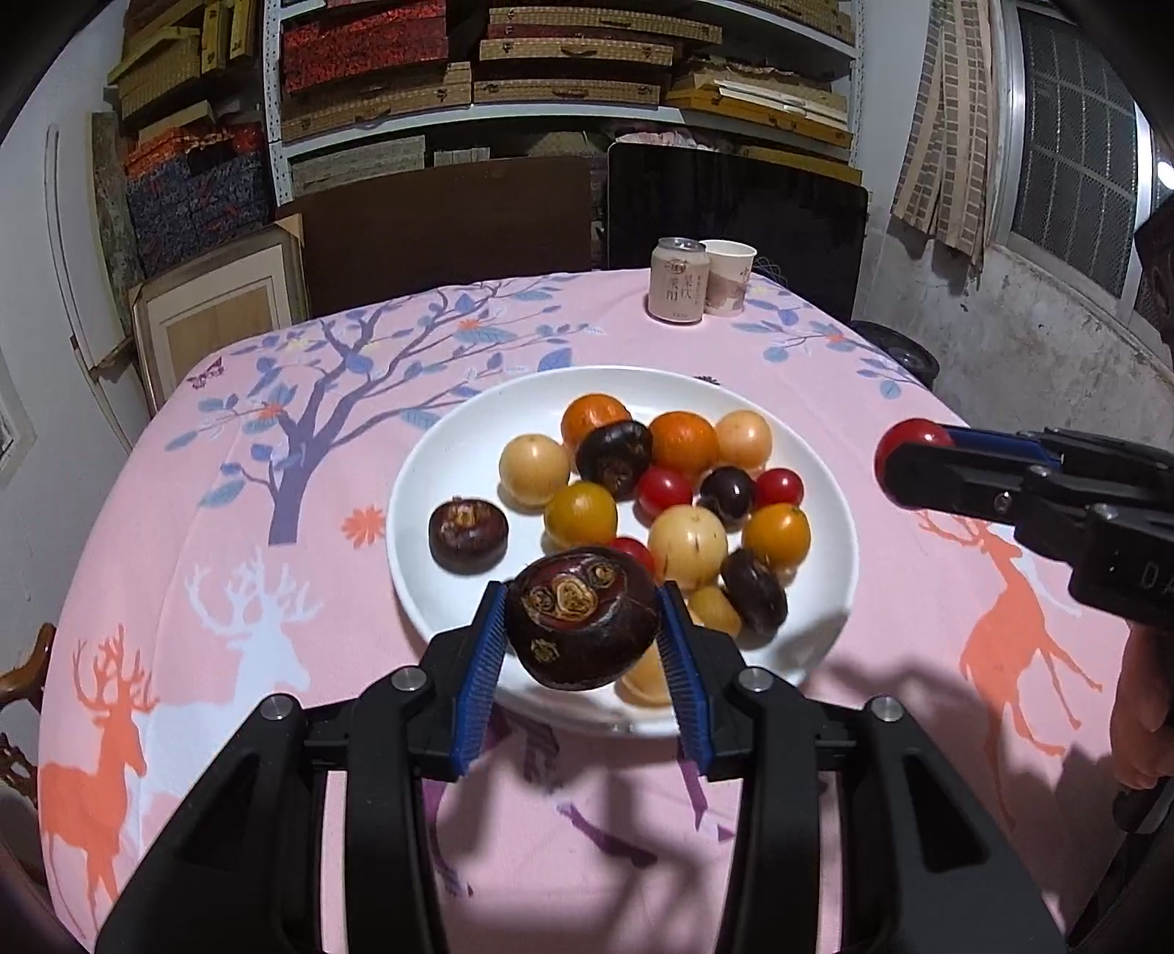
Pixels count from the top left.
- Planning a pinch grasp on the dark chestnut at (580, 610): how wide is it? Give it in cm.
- 3.9cm
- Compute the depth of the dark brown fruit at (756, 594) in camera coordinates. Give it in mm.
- 180mm
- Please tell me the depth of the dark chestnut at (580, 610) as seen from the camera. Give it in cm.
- 10.4cm
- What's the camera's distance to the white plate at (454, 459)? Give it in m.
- 0.270m
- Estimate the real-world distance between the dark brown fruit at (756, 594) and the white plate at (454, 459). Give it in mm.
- 188mm
